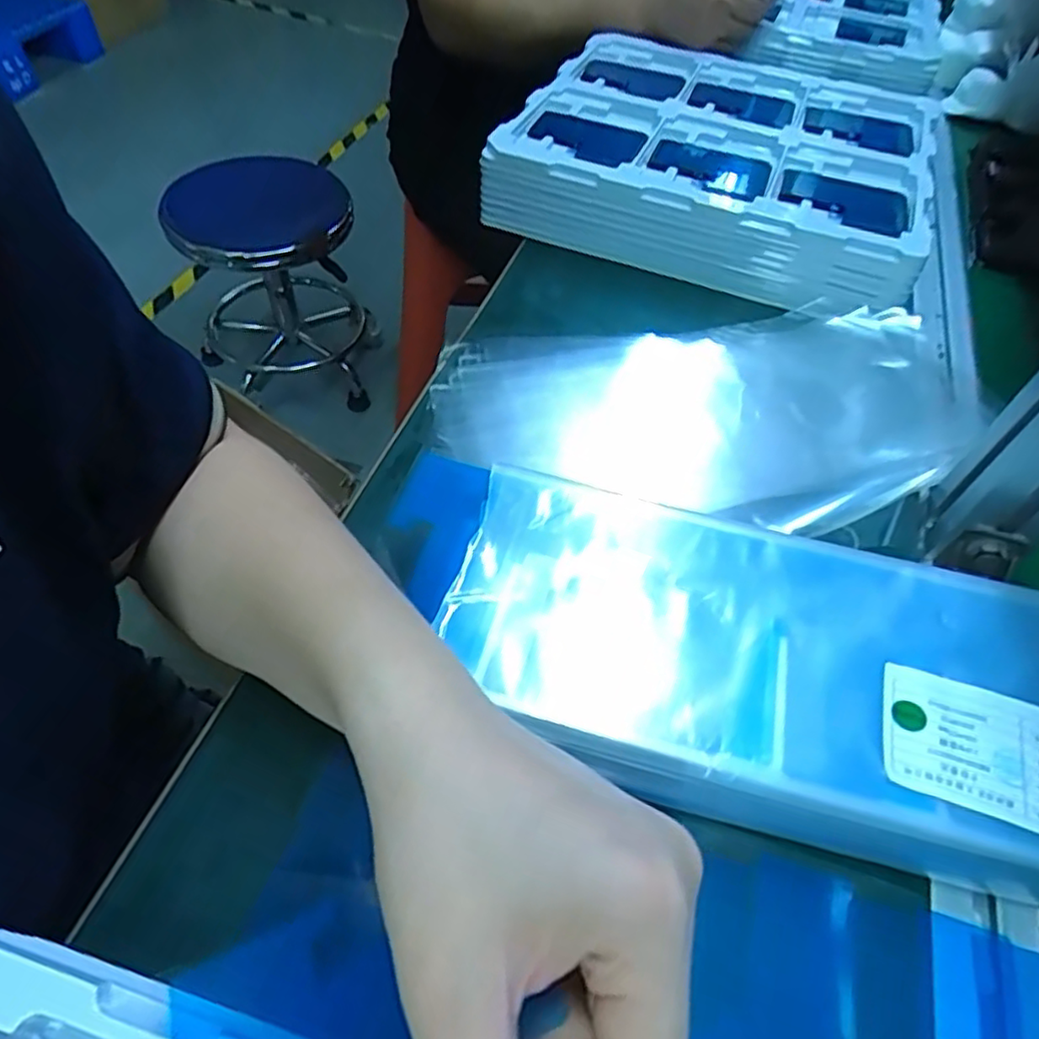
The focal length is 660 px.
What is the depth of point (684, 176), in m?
0.535
